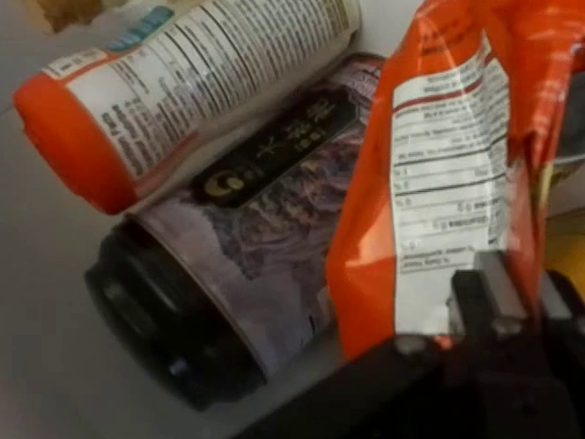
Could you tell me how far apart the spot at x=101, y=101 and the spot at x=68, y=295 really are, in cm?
15.5 centimeters
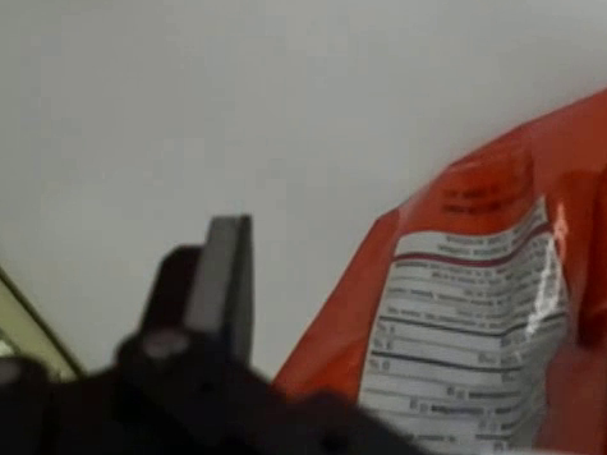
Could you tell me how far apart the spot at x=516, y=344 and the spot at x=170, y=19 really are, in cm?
20.1 centimeters
